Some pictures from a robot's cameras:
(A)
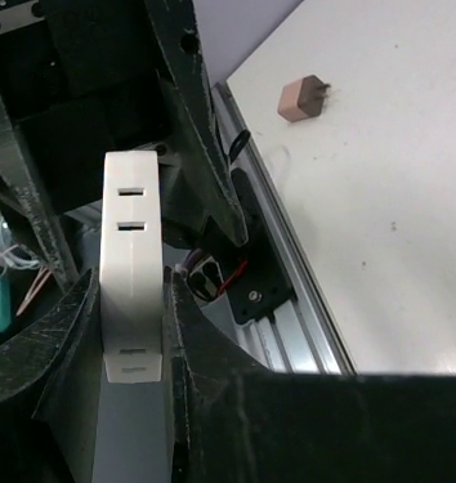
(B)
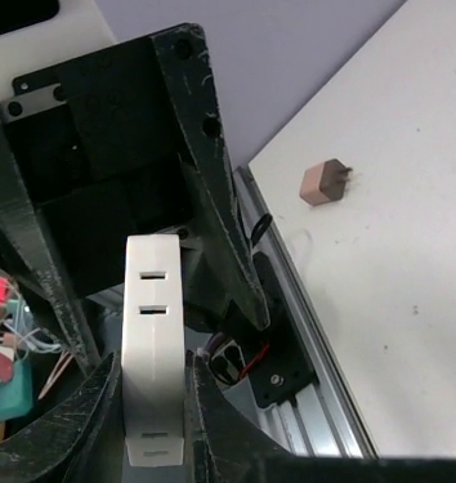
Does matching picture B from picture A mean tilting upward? yes
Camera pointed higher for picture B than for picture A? yes
